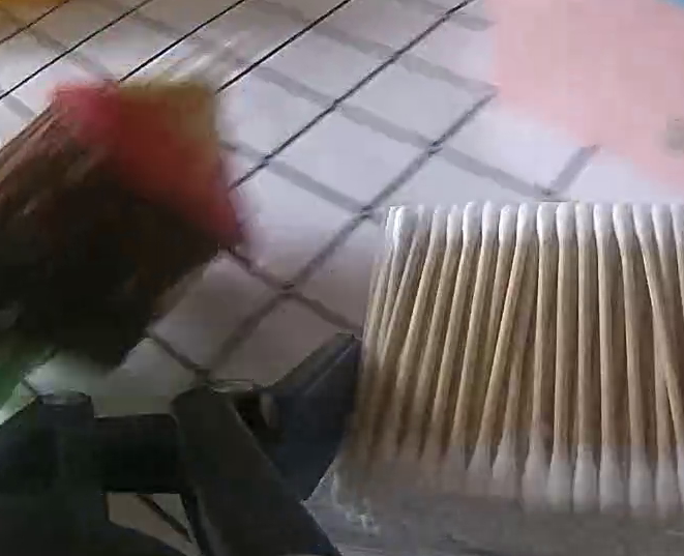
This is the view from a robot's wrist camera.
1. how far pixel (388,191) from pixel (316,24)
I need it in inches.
4.6
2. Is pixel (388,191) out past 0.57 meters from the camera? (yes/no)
No
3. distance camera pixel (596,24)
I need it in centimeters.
22.8
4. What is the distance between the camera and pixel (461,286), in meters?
0.129
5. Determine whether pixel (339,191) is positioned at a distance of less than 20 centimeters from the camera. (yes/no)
No
